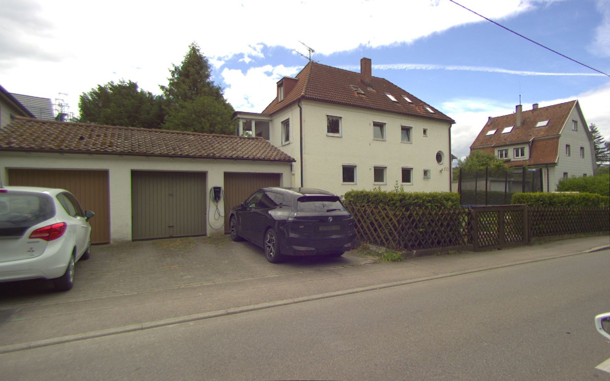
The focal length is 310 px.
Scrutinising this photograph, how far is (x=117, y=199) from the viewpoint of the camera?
9228mm

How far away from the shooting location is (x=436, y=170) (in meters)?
23.8

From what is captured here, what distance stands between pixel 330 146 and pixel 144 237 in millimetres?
11880

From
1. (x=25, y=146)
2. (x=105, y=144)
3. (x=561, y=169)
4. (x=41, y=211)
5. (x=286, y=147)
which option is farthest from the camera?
(x=561, y=169)

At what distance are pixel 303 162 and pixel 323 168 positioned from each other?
135cm

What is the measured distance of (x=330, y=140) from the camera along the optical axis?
18886 millimetres

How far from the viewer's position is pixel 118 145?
9372 millimetres

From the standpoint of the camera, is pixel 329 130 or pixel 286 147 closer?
pixel 286 147

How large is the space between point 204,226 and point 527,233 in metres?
11.3

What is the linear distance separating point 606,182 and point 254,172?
94.3 ft

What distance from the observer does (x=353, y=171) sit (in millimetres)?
19850

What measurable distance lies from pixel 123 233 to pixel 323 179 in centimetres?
1147

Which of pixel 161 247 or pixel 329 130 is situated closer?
pixel 161 247

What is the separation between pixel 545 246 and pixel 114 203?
43.2 feet

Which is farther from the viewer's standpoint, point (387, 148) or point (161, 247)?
point (387, 148)

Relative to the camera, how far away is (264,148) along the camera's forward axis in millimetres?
12661

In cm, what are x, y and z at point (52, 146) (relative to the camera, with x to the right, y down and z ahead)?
(-680, -119, 837)

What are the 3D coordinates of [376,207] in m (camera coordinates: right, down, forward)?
(1.83, 0.38, 8.29)

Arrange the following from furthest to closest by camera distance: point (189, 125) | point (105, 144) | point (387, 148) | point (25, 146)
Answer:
1. point (387, 148)
2. point (189, 125)
3. point (105, 144)
4. point (25, 146)

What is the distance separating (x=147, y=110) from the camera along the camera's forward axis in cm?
1842

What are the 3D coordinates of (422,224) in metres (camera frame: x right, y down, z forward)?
(3.04, 0.80, 8.28)

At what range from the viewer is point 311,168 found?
718 inches

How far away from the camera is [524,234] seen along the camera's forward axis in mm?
10943
